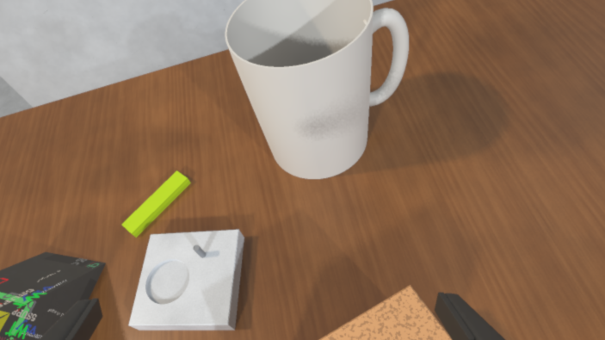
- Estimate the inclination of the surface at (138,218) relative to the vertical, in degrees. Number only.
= 89
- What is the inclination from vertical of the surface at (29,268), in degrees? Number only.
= 45
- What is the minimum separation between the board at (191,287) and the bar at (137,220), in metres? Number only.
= 0.020
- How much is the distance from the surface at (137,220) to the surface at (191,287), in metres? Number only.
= 0.082
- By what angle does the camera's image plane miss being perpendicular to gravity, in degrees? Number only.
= 37
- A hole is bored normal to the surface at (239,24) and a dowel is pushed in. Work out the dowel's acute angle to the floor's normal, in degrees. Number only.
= 89
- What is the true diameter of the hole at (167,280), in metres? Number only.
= 0.032
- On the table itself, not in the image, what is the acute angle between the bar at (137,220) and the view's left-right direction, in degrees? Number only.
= 51
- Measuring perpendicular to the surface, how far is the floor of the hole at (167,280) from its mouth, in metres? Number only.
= 0.003
